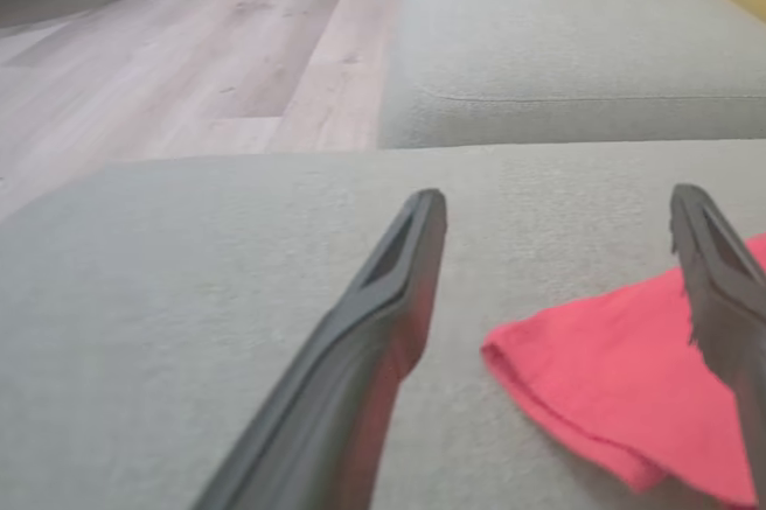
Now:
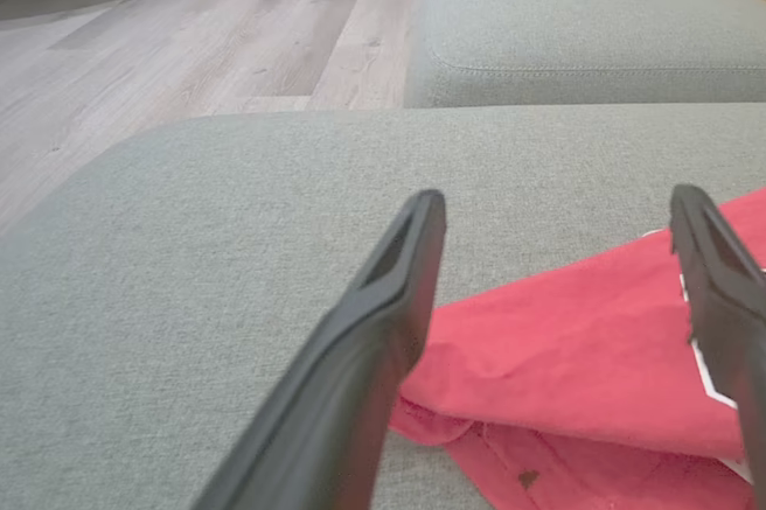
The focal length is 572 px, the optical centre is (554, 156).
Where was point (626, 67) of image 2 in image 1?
[622, 96]
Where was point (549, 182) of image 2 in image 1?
[548, 253]
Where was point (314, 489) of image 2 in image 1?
on the gripper
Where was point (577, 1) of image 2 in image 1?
[567, 23]
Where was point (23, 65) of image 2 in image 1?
out of view
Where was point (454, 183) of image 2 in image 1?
hidden
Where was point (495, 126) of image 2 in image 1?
[482, 176]
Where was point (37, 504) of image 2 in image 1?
out of view
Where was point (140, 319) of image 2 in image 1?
[29, 462]
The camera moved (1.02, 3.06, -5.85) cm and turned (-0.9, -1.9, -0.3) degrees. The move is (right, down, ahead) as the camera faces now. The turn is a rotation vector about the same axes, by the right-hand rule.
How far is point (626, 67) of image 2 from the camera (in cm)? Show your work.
Same point in image 1: (622, 96)
Lens distortion: small
Without the rotation = (622, 96) rotated by (0.9, 1.9, 0.3) degrees = (642, 87)
Shift in y = 87 - 67 = 20 px
Pixels from centre = 87 - 156 = -69 px
Depth = (focal length * move down - pixels from centre * move ahead) / shift = (572 * 3.06 - (-69) * (-5.85)) / 20 = (1750.32 - 403.65) / 20 = 1346.67 / 20 = 67.3 cm
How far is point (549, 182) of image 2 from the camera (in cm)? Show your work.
Same point in image 1: (548, 253)
Lens distortion: small
Without the rotation = (548, 253) rotated by (0.9, 1.9, 0.3) degrees = (566, 244)
Shift in y = 244 - 182 = 62 px
Pixels from centre = 244 - 156 = 88 px
Depth = (focal length * move down - pixels from centre * move ahead) / shift = (572 * 3.06 - 88 * (-5.85)) / 62 = (1750.32 - (-514.8)) / 62 = 2265.12 / 62 = 36.5 cm
